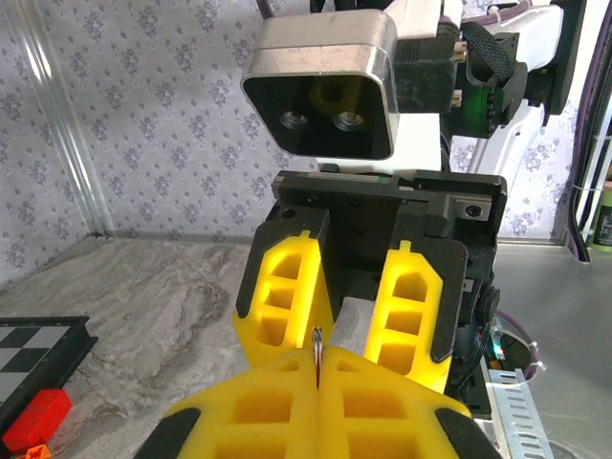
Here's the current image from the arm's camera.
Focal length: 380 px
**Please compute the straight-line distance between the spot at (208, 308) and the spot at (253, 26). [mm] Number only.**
492

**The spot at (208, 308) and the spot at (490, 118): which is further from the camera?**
spot at (208, 308)

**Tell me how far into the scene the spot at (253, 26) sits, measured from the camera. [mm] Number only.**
657

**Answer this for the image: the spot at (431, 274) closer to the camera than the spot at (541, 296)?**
Yes

